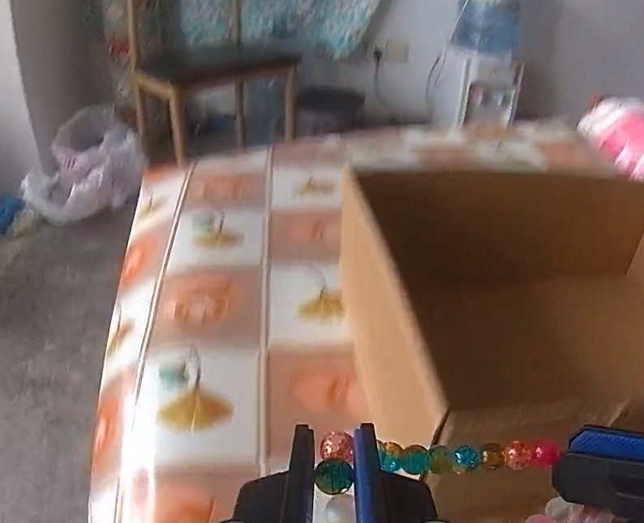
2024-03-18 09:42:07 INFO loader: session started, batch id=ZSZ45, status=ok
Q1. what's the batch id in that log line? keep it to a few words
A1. it's ZSZ45

Q2. Is the separation between the tiled table at <202, 322> and the camera under 10 in? Write 1 for yes and 0 for no.
A2. 0

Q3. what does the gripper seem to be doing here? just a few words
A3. handling a string of beads

Q4. how far between pixel <420, 499> and the tiled table at <202, 322>
(in inches) Leave out the unit.
A4. 12.3

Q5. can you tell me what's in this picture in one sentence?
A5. a gripper holds a string of colorful beads near an open cardboard box on a patterned table, with a chair, a plastic bag and a water dispenser in the background.

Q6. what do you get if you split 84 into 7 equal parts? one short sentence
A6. each part is 12.

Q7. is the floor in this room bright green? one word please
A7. gray

